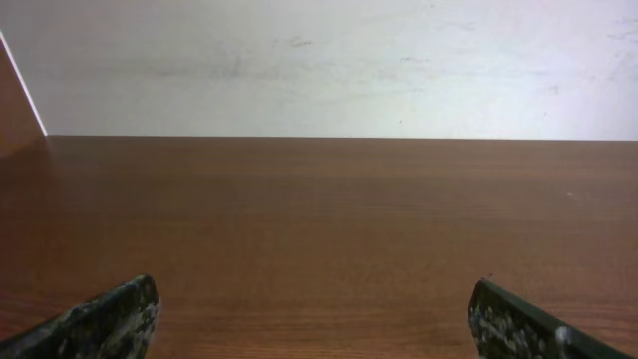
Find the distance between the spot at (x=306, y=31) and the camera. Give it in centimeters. About 53.3 centimeters
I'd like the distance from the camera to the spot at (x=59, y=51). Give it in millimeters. About 561 millimeters
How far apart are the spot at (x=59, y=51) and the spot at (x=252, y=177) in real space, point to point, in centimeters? About 42.2 centimeters
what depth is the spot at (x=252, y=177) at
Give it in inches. About 19.5 inches
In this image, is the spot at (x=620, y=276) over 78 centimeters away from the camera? No
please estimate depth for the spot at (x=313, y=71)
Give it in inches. About 22.2 inches
